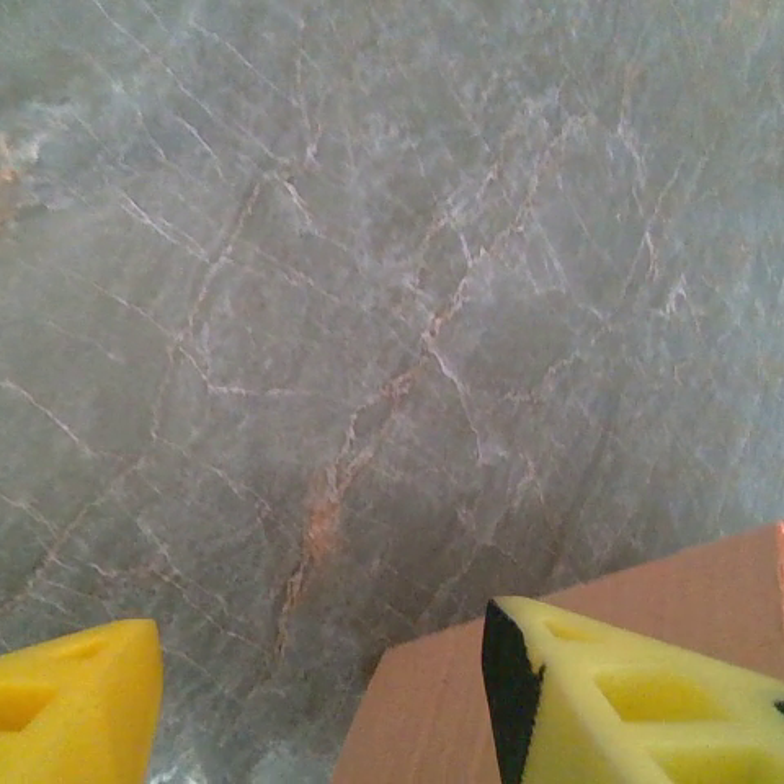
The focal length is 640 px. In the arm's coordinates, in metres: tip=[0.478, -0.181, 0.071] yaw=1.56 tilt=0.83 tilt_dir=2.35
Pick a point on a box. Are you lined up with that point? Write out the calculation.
Box: at (750, 600)
Spot straight below the gripper: (169, 579)
Offset right in the image ≈ 0.053 m
Offset up in the image ≈ 0.003 m
Image right, in the arm's axes = (cos(yaw), sin(yaw)) = (cos(1.56), sin(1.56)) = (0.011, 1.000)
Image up, in the arm's axes = (-sin(yaw), cos(yaw)) = (-1.000, 0.011)
Move = offset right * image right + offset up * image up = 0.053 * (0.011, 1.000) + 0.003 * (-1.000, 0.011) = (-0.002, 0.053) m
New position = tip + move = (0.478, -0.181) + (-0.002, 0.053) = (0.476, -0.128) m
Distance to move = sqrt((-0.002)^2 + 0.053^2) = 0.053 m
Lined up (within 0.02 m)? 0.053 >= 0.02, so no
